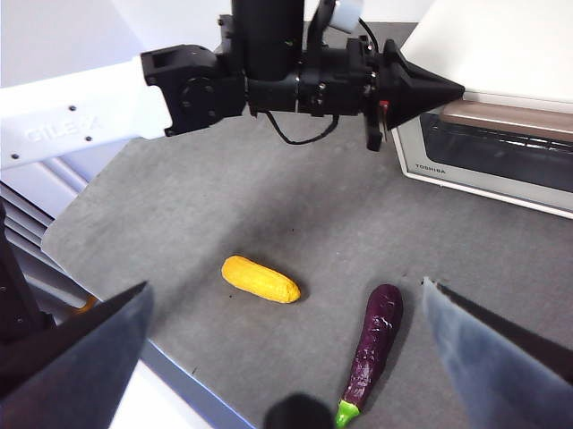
Do you know how wide the corn cob is?
[A] 4 cm [B] 9 cm [C] 2 cm
Answer: A
Using depth, how far is the oven @ (501,152) from the corn cob @ (260,280)?
[A] 52 cm [B] 34 cm
Answer: B
If I'm looking through this camera, how far away is the corn cob?
[A] 56 cm [B] 33 cm
Answer: A
